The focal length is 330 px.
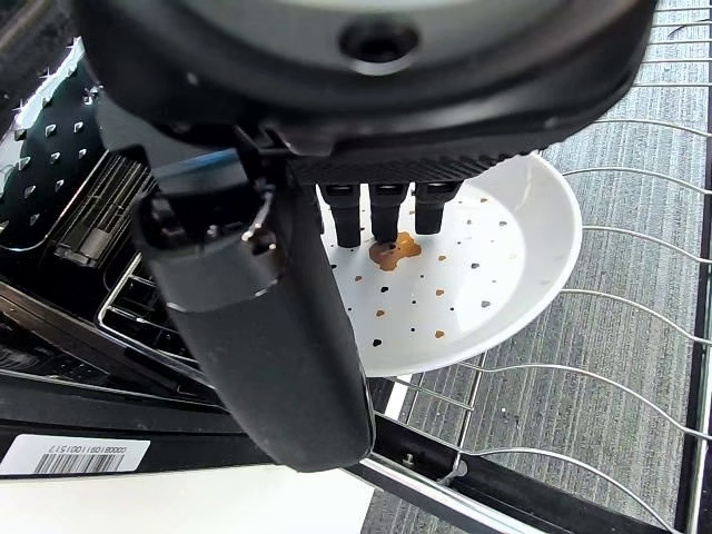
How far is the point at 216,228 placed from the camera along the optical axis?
53mm

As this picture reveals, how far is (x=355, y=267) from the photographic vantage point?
0.187m

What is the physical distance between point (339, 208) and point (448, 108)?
4.59 inches

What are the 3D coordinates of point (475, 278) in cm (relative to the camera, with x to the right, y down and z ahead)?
(5.7, 0.0, 15.8)

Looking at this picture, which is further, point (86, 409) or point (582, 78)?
point (86, 409)

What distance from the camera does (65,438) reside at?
0.488 ft

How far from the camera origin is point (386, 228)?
17.8 centimetres

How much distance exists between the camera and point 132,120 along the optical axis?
51 millimetres

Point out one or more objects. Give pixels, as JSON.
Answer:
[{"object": "plate", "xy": [491, 279]}]

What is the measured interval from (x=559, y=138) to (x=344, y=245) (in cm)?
15.0

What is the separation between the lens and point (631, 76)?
45 millimetres

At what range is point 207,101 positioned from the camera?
45 millimetres

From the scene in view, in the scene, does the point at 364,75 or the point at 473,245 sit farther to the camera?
the point at 473,245

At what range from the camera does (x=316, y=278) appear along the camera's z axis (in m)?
0.062

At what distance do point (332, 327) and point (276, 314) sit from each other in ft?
0.045

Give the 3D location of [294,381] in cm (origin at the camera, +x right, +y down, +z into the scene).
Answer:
(-1.2, 2.1, 6.8)

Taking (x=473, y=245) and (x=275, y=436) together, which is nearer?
(x=275, y=436)
